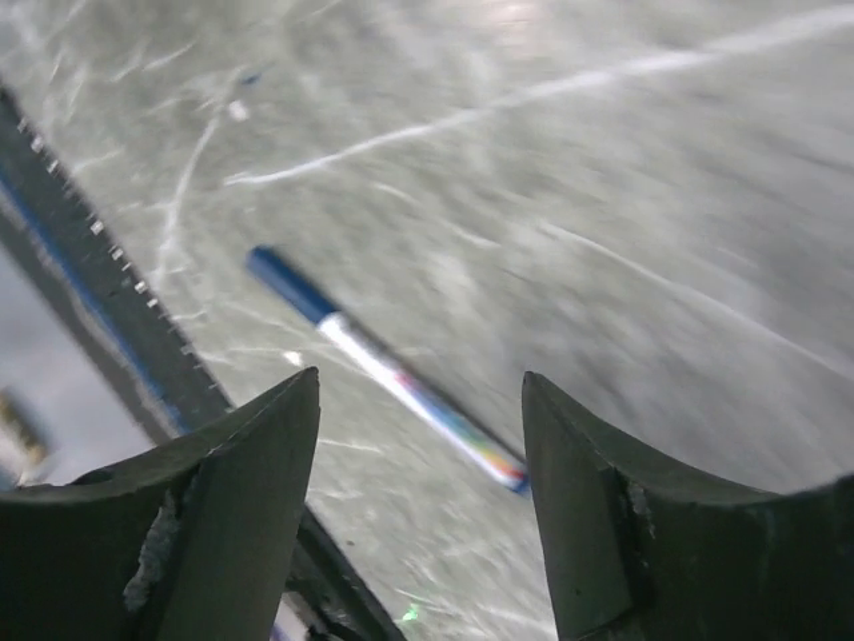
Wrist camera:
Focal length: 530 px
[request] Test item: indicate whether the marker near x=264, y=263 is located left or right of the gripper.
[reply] left
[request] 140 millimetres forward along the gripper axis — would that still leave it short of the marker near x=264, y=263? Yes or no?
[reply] no
